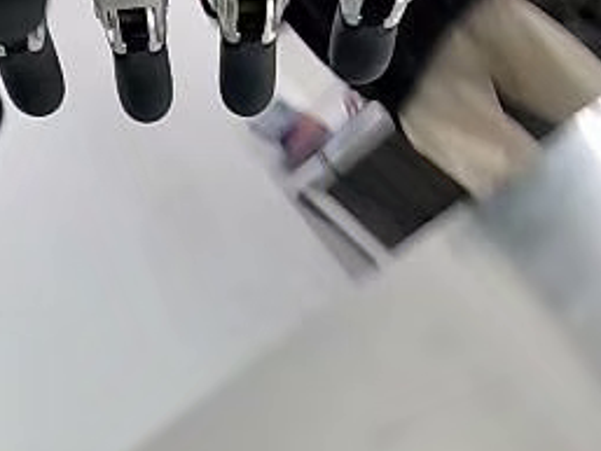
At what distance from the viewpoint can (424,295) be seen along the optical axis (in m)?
0.53

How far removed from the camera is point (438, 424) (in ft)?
1.28

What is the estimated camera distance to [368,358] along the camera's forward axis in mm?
511

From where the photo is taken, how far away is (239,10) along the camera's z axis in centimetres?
18.3

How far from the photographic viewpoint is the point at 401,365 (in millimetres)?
470

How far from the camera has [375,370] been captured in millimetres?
491

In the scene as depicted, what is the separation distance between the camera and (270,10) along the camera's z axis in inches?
7.26

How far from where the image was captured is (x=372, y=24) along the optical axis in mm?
187

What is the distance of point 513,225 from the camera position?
0.52 meters

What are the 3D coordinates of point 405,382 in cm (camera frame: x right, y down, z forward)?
(6.0, 9.1, 44.8)
